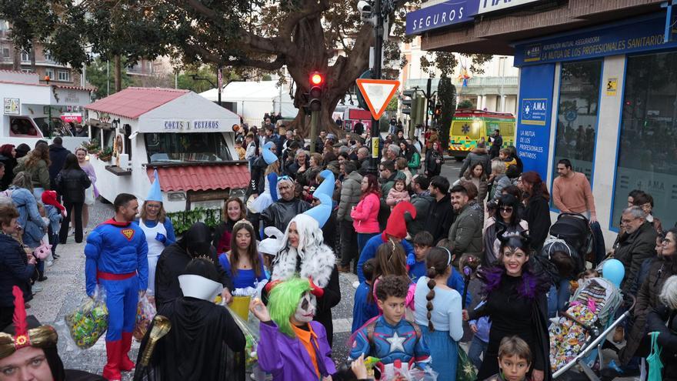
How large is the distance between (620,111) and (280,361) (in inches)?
357

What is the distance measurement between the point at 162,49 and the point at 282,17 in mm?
9751

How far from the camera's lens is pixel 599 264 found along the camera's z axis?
22.5 ft

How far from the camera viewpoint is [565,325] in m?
5.34

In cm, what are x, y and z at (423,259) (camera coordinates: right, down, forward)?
(82, 66, 598)

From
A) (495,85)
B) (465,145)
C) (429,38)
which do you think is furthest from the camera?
(495,85)

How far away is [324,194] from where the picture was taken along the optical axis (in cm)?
626

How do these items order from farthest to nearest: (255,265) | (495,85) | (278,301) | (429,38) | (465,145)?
(495,85) > (465,145) > (429,38) > (255,265) > (278,301)

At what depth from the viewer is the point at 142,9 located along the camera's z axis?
20828mm

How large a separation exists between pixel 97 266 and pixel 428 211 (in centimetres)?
411

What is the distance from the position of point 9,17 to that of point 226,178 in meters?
12.4

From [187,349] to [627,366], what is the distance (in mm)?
4228

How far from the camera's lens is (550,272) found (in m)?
5.66

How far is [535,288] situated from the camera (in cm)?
445

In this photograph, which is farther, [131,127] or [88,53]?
[88,53]

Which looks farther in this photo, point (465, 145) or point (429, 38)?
point (465, 145)

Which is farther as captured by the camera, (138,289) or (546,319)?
(138,289)

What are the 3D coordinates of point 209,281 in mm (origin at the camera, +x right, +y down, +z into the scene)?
(-778, 548, 3760)

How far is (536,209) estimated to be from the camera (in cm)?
784

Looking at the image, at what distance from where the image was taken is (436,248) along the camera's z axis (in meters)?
4.95

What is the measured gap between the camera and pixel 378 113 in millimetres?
9484

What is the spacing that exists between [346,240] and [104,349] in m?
4.24

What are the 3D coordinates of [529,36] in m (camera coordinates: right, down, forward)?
(3.99, -3.21, 12.99)
